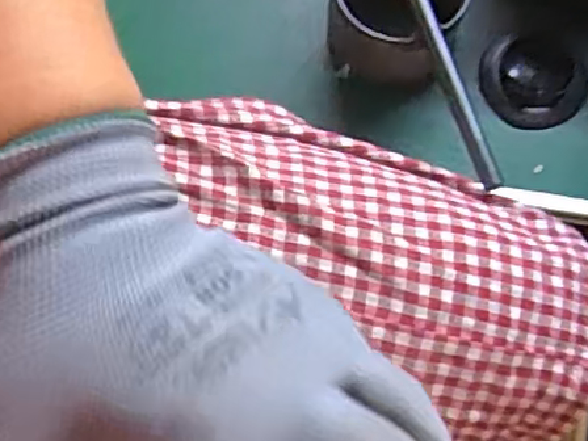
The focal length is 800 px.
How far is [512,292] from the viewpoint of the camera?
1.169 ft

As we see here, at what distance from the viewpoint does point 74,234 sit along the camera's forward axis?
0.21 m

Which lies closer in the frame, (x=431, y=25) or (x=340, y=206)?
(x=340, y=206)

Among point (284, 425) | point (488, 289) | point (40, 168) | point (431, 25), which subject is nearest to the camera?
point (284, 425)

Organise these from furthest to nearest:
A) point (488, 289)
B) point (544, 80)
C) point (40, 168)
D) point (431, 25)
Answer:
point (544, 80)
point (431, 25)
point (488, 289)
point (40, 168)

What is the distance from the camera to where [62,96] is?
8.67 inches

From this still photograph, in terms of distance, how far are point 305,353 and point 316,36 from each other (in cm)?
30.7

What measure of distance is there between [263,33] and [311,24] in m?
0.03

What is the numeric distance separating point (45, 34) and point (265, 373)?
10.8cm

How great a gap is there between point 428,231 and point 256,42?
18.2 cm

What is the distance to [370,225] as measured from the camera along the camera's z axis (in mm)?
359

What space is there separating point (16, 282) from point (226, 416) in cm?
6.7

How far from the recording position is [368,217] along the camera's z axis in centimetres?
36.2

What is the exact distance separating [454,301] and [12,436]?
20.8cm

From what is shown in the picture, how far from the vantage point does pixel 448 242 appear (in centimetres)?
36.1

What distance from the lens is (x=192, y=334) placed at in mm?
202

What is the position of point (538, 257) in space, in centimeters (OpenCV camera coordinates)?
(11.4, 1.8, 36.8)

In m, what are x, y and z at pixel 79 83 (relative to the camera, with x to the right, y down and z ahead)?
(-0.058, -0.037, 0.225)

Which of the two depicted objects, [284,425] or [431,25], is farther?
[431,25]

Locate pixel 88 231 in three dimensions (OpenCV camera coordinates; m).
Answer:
(-0.054, 0.003, 0.216)

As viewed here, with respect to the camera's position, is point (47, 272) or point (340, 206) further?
point (340, 206)

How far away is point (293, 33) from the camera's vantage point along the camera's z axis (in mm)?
483

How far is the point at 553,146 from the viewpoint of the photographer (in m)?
0.46
